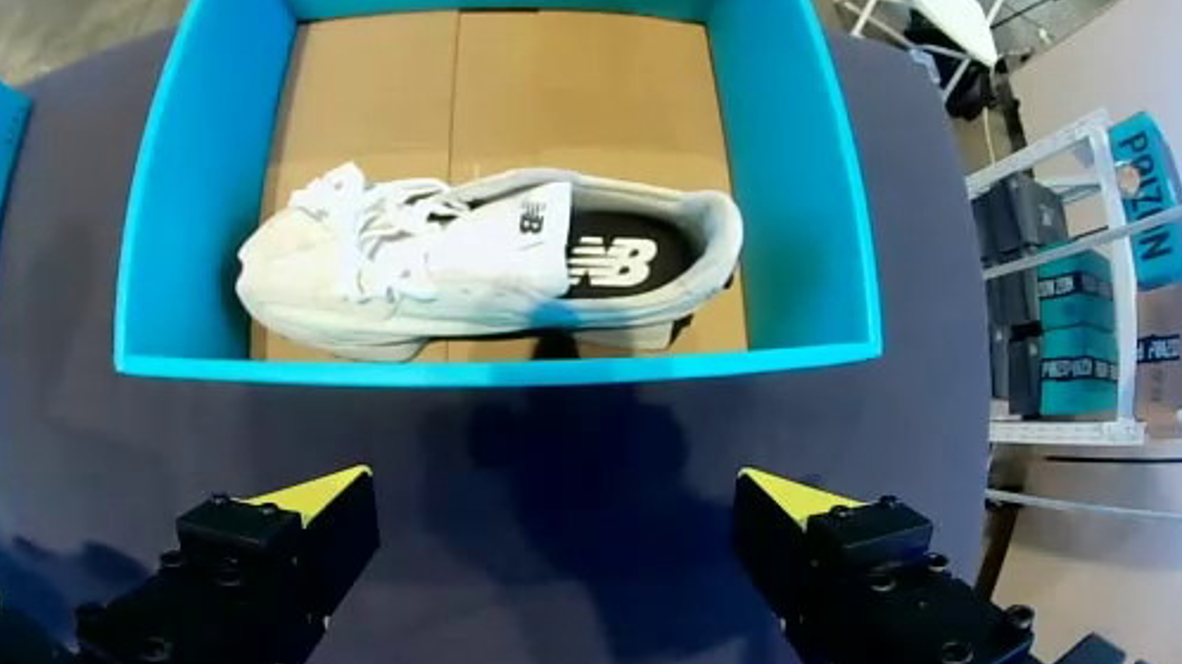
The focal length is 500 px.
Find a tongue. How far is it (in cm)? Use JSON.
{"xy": [506, 240], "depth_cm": 21.7}
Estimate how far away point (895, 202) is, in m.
0.38
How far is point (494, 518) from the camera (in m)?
0.31
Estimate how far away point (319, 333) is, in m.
0.25
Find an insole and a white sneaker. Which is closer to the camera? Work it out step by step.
Insole: pixel (623, 257), depth ≈ 28.8 cm
White sneaker: pixel (364, 269), depth ≈ 23.5 cm
Comparison: 23.5 < 28.8
Closer to the camera: white sneaker
